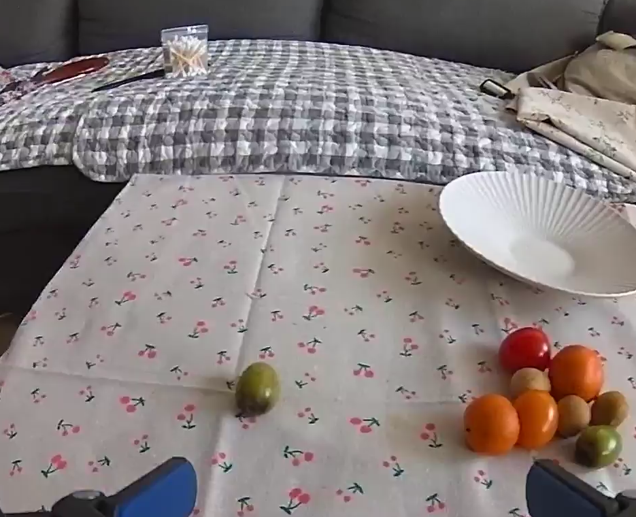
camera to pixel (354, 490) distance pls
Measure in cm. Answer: From the lens, pixel (354, 490) is about 26.1 cm away.
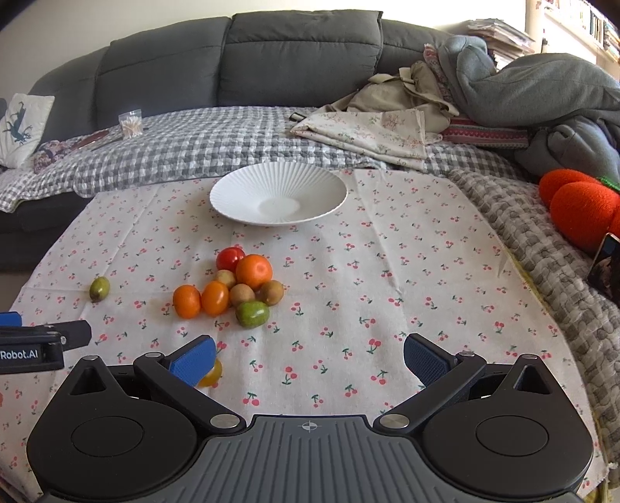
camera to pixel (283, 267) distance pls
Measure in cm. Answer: From the lens, pixel (283, 267) is about 36.3 cm away.
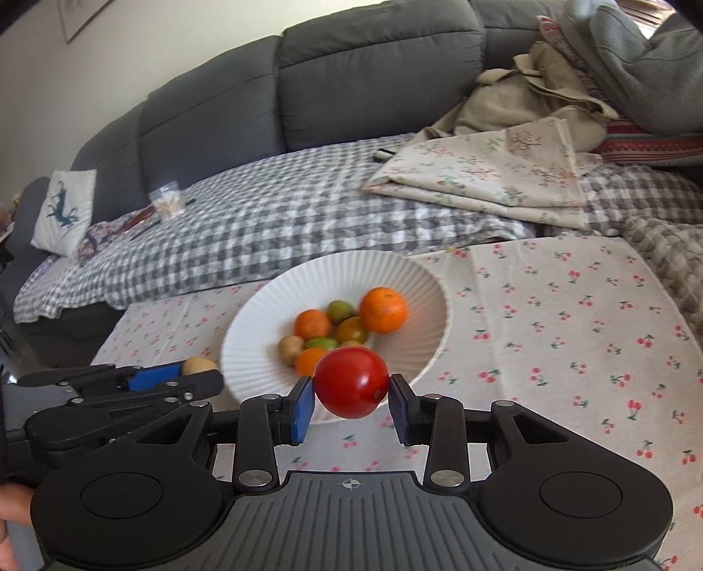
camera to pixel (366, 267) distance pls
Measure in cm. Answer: From the lens, pixel (366, 267) is about 35.5 cm away.
